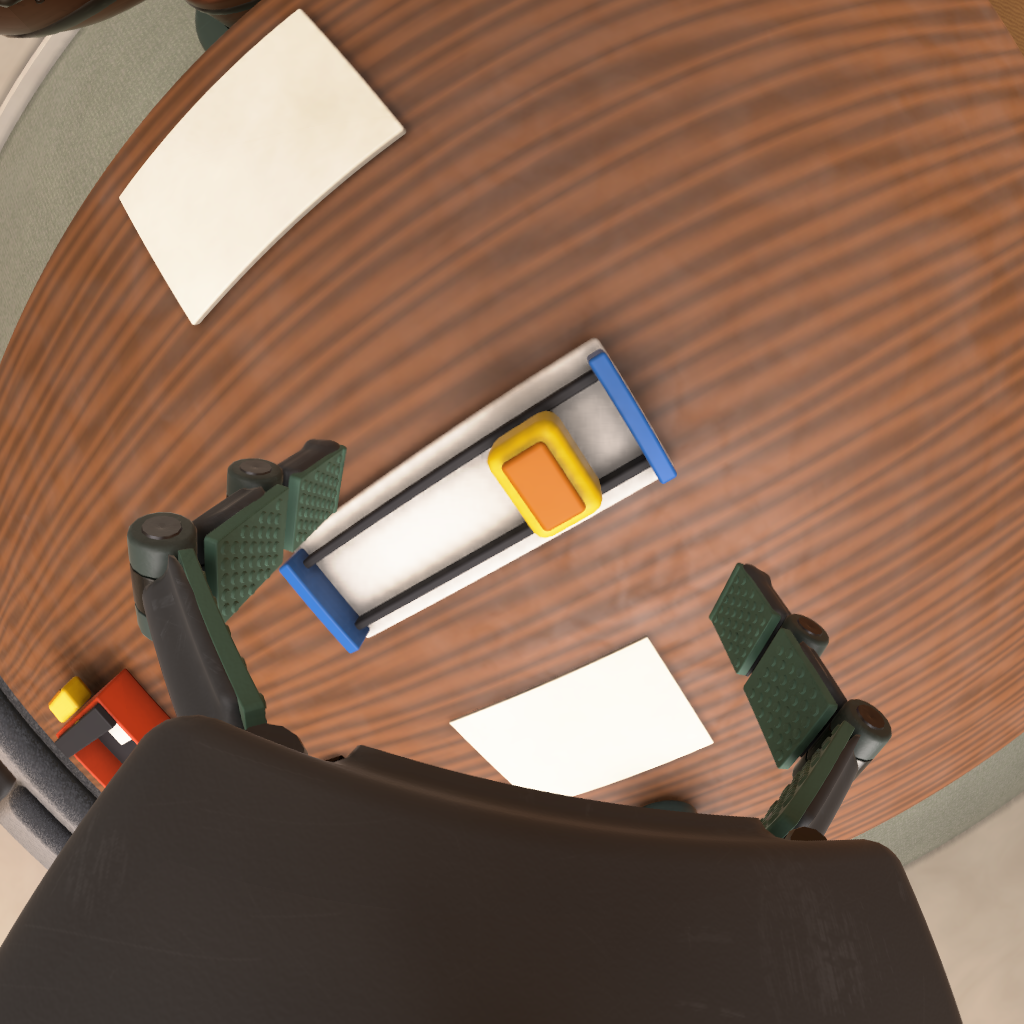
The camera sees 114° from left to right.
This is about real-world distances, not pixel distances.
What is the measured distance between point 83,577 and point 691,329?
562mm

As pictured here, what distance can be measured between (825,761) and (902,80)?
1.229ft

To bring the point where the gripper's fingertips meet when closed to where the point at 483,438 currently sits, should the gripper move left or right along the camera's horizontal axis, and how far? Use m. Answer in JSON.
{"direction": "left", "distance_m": 0.025}

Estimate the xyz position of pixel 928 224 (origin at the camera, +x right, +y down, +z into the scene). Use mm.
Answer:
(255, -176, 205)

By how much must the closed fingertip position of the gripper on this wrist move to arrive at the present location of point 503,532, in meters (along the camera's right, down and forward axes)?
(-0.014, 0.004, 0.132)

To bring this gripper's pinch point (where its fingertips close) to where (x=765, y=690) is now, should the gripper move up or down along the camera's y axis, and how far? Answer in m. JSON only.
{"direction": "down", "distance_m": 0.042}

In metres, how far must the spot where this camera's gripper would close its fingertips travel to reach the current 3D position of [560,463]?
0.075

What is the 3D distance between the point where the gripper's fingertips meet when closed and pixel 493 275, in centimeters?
16.1

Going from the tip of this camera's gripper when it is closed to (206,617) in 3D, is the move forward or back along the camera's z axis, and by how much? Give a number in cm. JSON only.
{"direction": "back", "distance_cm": 9.5}

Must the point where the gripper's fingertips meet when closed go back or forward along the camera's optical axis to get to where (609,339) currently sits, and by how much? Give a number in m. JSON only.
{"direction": "forward", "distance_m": 0.093}

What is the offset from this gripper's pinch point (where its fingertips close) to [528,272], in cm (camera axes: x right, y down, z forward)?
(0.0, -13.6, 8.3)

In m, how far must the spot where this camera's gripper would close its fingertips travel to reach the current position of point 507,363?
0.137

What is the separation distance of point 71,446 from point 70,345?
0.291ft

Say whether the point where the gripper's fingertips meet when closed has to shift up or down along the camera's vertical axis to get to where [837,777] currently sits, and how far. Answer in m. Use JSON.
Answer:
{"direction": "down", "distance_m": 0.045}

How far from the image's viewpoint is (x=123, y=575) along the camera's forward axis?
37.1cm

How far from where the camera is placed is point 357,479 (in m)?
0.309

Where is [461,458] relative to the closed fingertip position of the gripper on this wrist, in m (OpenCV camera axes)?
(-0.036, -0.037, 0.104)

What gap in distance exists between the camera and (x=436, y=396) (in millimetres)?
285

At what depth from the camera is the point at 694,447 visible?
28.0 cm

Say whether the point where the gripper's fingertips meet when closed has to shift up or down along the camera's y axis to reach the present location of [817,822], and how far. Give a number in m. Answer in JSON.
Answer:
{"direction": "down", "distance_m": 0.051}
